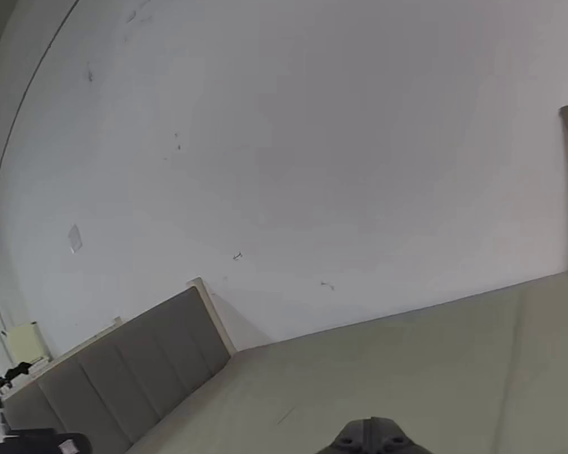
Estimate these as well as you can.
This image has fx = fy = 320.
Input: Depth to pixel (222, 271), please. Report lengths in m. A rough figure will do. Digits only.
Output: 1.4
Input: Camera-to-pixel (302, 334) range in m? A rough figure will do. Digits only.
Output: 1.2
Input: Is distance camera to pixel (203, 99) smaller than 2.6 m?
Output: Yes
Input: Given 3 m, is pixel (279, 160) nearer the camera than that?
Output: Yes
